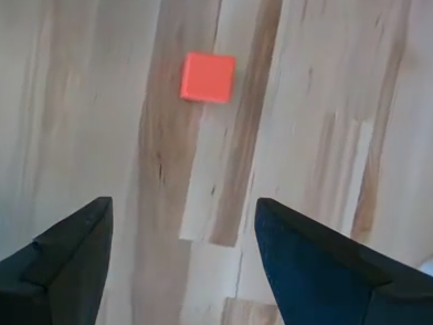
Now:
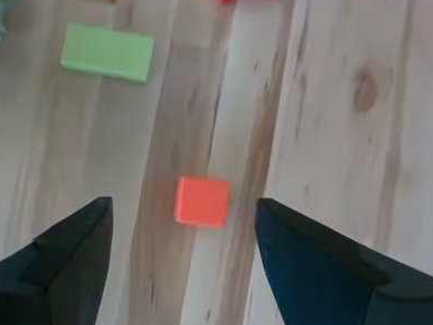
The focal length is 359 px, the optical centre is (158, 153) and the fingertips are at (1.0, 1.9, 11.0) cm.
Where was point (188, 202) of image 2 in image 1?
[194, 76]
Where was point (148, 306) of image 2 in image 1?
[157, 182]
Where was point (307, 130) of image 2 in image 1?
[315, 11]
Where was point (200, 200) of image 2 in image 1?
[206, 73]
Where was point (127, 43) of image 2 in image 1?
out of view
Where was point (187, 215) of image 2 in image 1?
[193, 88]
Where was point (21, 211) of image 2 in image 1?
[33, 92]
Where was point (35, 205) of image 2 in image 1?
[46, 86]
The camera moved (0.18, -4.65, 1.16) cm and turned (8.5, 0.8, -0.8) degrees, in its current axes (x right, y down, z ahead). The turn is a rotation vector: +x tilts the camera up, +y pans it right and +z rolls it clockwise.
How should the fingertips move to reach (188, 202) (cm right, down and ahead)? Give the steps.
In image 1: (194, 76)
Lens distortion: small
Without the rotation = (194, 76) rotated by (-8.5, -0.8, 0.8) degrees = (189, 131)
Disparity in y = 131 − 202 = -71 px
Pixels from centre = 131 − 153 = -22 px
Depth = (focal length × move down − pixels from centre × move ahead) ÷ disparity = (359 × (-4.65) − (-22) × 1.16) ÷ (-71) = (-1669.35 − (-25.52)) ÷ (-71) = -1643.83 ÷ (-71) = 23.2 cm
Right of the camera = (x − centre x) × depth ÷ focal length = (188 − 158) × 23.2 ÷ 359 = 1.9 cm
Down from the camera = (y − centre y) × depth ÷ focal length = (202 − 153) × 23.2 ÷ 359 = 3.2 cm
From the fingertips = (right, down, depth) − fingertips = (1.9, 3.2, 23.2) − (1.0, 1.9, 11.0) = (0.9, 1.3, 12.2) cm
If I closed now, would that point be between the fingertips? no
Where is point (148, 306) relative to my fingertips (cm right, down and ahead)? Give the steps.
In image 1: (157, 182)
Lens distortion: small
Without the rotation = (157, 182) rotated by (-8.5, -0.8, 0.8) degrees = (151, 237)
Disparity in y = 237 − 306 = -69 px
Pixels from centre = 237 − 153 = 84 px
Depth = (focal length × move down − pixels from centre × move ahead) ÷ disparity = (359 × (-4.65) − 84 × 1.16) ÷ (-69) = (-1669.35 − 97.44) ÷ (-69) = -1766.79 ÷ (-69) = 25.6 cm
Right of the camera = (x − centre x) × depth ÷ focal length = (148 − 158) × 25.6 ÷ 359 = -0.7 cm
Down from the camera = (y − centre y) × depth ÷ focal length = (306 − 153) × 25.6 ÷ 359 = 10.9 cm
From the fingertips = (right, down, depth) − fingertips = (-0.7, 10.9, 25.6) − (1.0, 1.9, 11.0) = (-1.7, 9.0, 14.6) cm
If I closed now, would that point be between the fingertips? no
